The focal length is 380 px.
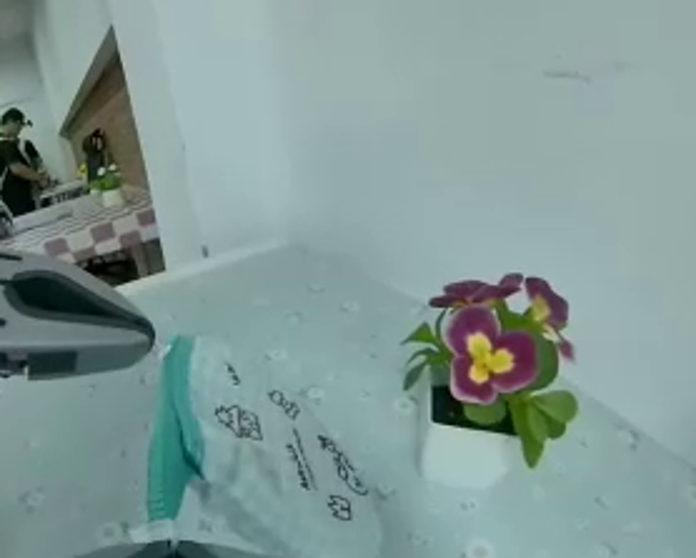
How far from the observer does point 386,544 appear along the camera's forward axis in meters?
0.23

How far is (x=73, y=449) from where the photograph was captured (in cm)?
26.0

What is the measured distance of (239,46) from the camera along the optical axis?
2.367ft

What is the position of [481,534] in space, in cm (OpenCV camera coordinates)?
(10.8, 16.8, 24.5)

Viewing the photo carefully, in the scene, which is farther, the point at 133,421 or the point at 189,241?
the point at 189,241

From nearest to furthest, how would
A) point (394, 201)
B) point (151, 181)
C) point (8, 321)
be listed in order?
point (8, 321), point (394, 201), point (151, 181)

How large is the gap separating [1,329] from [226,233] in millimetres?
705

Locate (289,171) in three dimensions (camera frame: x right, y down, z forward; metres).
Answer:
(-0.112, -0.225, 0.799)

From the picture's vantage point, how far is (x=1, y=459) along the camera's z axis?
0.23m

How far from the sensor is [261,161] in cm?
81.3

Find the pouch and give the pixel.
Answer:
[291,454]

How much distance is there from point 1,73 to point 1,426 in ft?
18.62

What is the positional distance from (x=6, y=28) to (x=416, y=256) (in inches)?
226.24

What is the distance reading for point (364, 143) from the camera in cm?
63.0

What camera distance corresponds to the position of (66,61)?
1.91m

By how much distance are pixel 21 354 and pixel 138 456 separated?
0.18 metres

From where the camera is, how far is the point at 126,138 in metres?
1.88

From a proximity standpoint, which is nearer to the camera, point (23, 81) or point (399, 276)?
point (399, 276)
